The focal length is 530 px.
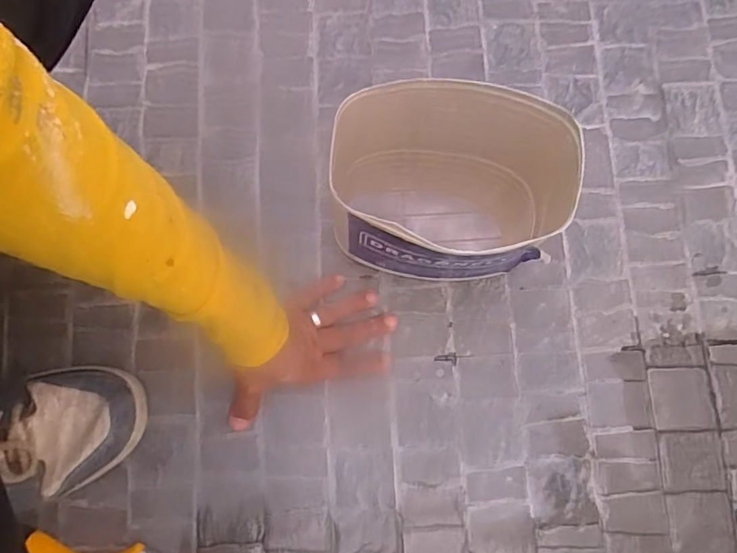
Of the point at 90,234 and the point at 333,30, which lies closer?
the point at 90,234

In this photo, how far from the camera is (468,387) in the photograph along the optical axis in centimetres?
50.8

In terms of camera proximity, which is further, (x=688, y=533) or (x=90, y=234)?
(x=688, y=533)

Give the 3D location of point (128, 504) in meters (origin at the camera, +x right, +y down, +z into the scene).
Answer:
(-0.221, 0.210, 0.484)

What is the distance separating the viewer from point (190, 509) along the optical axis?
0.482 m

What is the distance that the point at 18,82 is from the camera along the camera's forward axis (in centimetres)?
23.1

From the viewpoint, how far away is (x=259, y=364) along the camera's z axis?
0.423m

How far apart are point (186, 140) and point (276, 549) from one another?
1.342ft

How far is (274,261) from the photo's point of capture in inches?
20.48

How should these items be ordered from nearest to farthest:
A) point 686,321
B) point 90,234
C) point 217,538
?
point 90,234
point 217,538
point 686,321

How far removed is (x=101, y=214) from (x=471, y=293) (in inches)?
13.75

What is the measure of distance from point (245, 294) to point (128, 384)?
0.580ft

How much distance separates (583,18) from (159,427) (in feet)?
2.071

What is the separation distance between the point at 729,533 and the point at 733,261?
262 mm

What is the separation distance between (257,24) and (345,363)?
37.8cm

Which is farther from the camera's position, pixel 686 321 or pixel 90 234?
pixel 686 321

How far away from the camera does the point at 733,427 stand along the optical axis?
508 millimetres

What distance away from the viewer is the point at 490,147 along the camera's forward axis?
46.3cm

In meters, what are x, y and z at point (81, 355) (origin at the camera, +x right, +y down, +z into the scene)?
(-0.281, 0.078, 0.516)

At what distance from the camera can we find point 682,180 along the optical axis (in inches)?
22.16

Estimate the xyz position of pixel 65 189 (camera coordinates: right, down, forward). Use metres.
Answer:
(-0.149, -0.043, 0.258)

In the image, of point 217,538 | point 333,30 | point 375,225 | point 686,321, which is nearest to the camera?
point 375,225

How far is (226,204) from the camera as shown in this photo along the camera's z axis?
0.539 m
